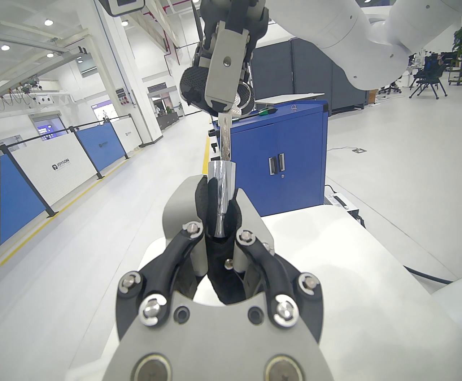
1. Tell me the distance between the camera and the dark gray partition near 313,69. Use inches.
137.0 inches
